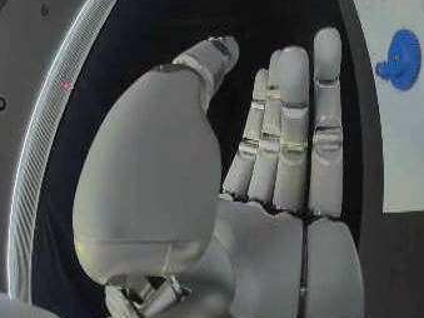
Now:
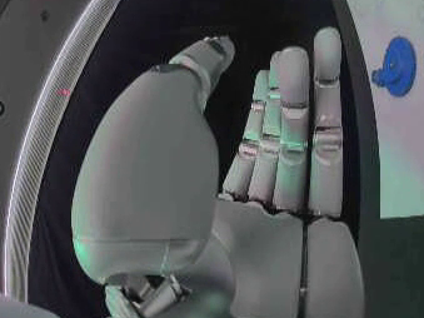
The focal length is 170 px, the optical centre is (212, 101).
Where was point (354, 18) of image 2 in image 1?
[358, 10]
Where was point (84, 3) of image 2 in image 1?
out of view
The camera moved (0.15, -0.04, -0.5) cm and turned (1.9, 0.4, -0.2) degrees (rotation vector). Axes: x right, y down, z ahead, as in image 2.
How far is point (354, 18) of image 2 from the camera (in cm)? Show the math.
Same point in image 1: (358, 10)
Lens distortion: too large to triangulate
Depth by eye ~ 26.4 cm
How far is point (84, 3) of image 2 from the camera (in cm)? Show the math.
Same point in image 1: out of view, so can't triangulate
Depth by eye ~ 122.8 cm
